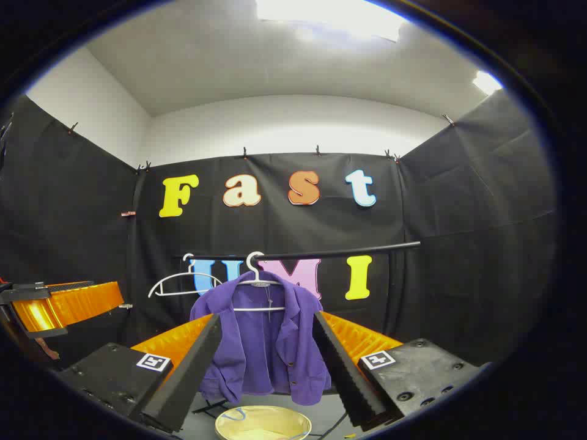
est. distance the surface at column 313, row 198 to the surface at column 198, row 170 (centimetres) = 76.6
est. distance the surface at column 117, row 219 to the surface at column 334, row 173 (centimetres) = 144.2
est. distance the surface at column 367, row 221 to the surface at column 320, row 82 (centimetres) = 187.1
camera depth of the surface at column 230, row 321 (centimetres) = 44.7
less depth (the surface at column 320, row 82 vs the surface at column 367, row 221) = surface at column 367, row 221
